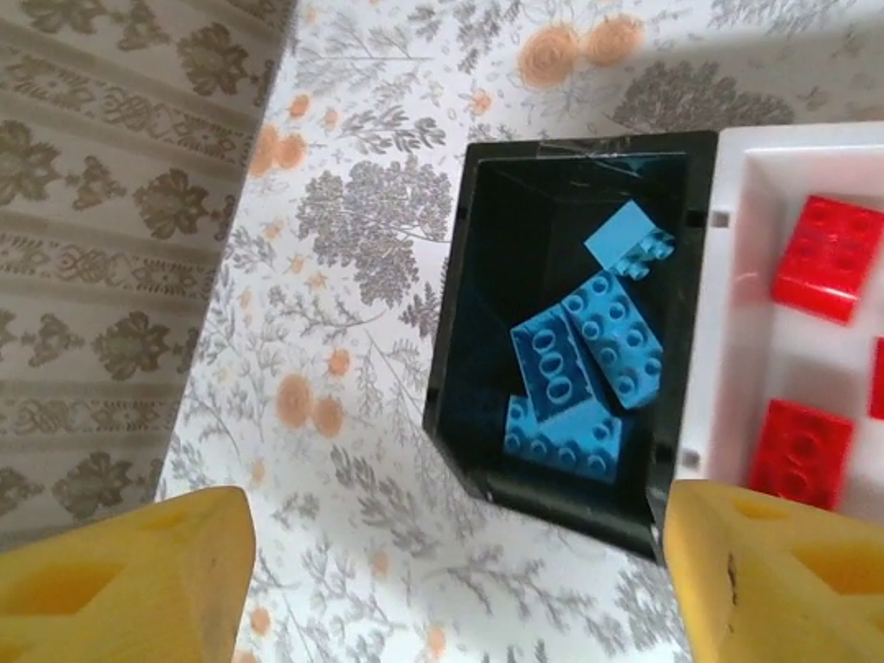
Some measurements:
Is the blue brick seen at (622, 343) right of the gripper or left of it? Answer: right
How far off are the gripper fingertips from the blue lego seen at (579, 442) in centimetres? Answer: about 23.7cm
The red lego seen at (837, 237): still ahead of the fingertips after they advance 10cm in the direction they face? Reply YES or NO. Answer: YES
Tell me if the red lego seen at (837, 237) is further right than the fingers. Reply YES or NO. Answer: YES
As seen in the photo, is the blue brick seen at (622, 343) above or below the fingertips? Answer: above
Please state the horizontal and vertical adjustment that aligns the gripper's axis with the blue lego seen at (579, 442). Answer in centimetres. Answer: right 6.4cm; down 14.0cm
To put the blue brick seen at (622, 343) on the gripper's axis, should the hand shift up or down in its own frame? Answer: down
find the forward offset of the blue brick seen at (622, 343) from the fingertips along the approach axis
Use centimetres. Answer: about 19.6cm
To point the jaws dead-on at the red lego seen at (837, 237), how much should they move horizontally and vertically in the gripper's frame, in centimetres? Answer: right 16.0cm; down 2.8cm
